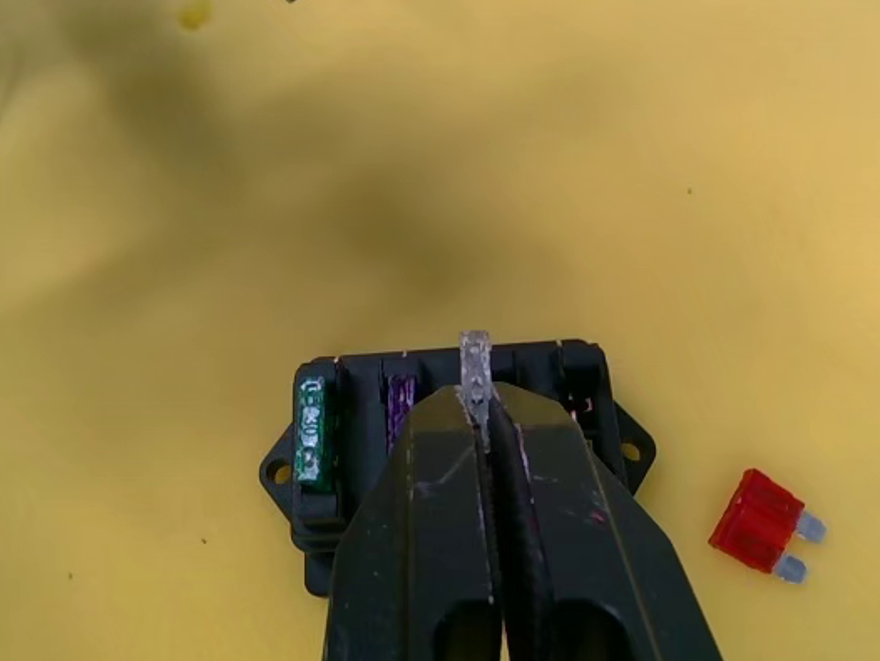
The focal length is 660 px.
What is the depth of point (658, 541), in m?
0.07
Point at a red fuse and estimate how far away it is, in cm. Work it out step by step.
Location: (762, 522)
Opposite edges: (752, 567), (792, 493)
Apparent size = √((792 − 752)² + (567 − 493)²) = 84 px
True size ≈ 1.8 cm
Distance from the camera = focal length × true size / apparent size = 660 × 1.8 / 84 = 14.1 cm
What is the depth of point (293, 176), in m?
0.17
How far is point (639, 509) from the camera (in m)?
0.07
